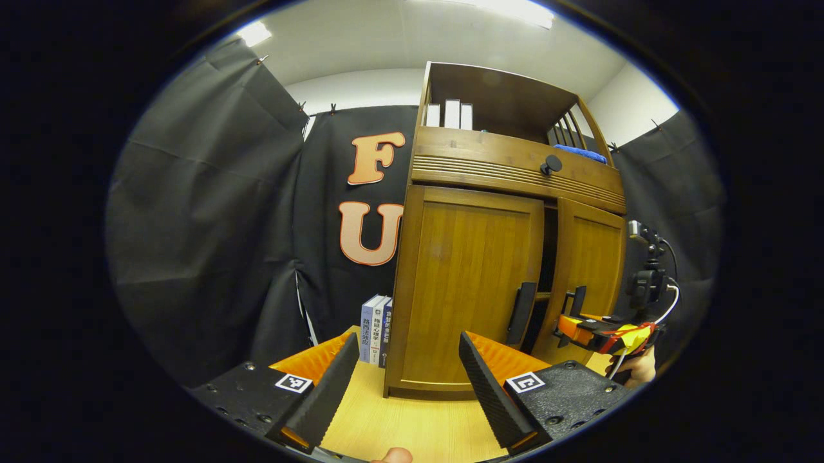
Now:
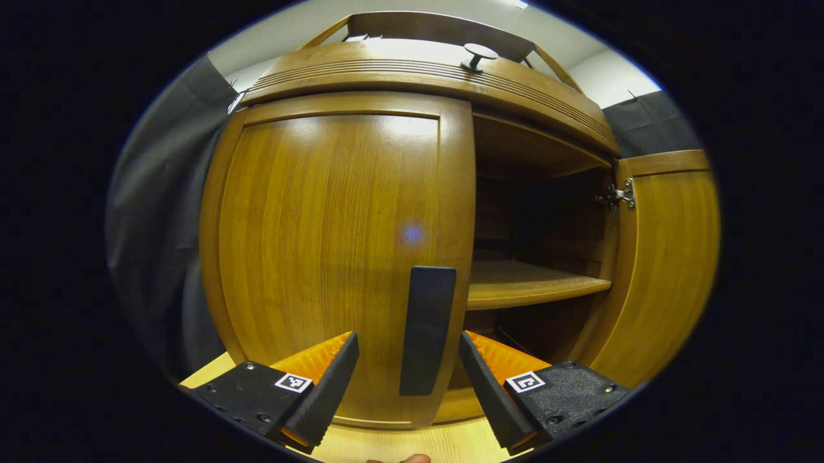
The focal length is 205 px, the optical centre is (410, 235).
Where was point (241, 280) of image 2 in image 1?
[430, 290]
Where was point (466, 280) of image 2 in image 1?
[534, 288]
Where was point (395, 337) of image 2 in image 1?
[503, 315]
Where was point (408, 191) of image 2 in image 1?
[516, 250]
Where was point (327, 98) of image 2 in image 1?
[478, 196]
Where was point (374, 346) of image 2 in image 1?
[493, 320]
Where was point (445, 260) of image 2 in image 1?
[528, 279]
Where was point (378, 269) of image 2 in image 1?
[502, 283]
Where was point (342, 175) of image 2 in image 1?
[490, 242]
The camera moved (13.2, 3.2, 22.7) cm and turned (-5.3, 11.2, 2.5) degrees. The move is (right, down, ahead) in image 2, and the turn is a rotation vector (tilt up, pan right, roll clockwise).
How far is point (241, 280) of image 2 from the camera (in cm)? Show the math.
Match in image 1: (430, 290)
Lens distortion: too large to triangulate
Depth ≈ 14.6 cm
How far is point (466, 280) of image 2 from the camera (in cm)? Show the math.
Match in image 1: (534, 288)
Lens distortion: too large to triangulate
Depth ≈ 17.1 cm
